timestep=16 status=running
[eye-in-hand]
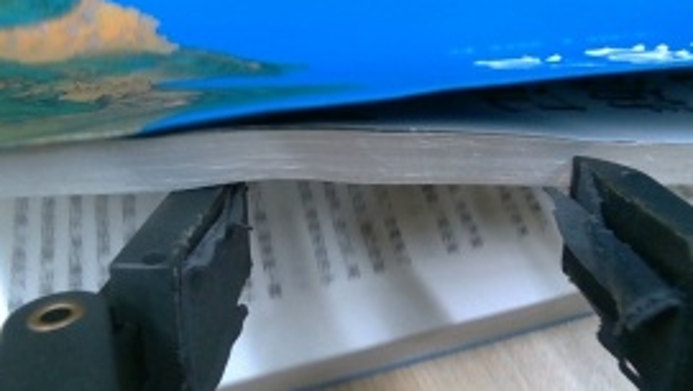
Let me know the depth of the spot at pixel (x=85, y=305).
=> 6.6cm.
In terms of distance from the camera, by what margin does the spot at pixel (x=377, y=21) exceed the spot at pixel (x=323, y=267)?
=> 3.1cm.
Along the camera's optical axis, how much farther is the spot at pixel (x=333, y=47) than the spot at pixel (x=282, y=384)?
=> 2.8cm.
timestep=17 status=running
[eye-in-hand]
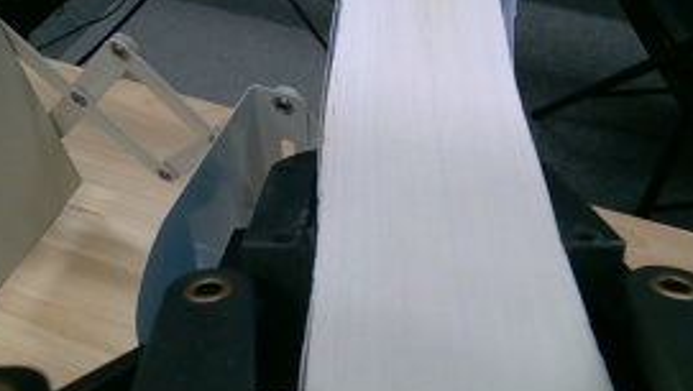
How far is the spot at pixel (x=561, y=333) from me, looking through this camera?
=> 6.7cm.
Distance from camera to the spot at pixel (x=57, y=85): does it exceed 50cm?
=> No.
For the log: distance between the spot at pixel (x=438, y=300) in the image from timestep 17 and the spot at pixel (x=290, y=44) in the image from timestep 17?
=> 144.1cm.
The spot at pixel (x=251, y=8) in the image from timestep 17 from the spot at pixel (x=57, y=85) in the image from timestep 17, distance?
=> 132.6cm.
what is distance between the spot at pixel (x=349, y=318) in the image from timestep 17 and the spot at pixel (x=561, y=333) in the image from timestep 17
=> 2.6cm.
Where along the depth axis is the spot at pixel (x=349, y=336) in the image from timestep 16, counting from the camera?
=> 13.3cm.
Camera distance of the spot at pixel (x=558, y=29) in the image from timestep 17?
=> 154.9cm.
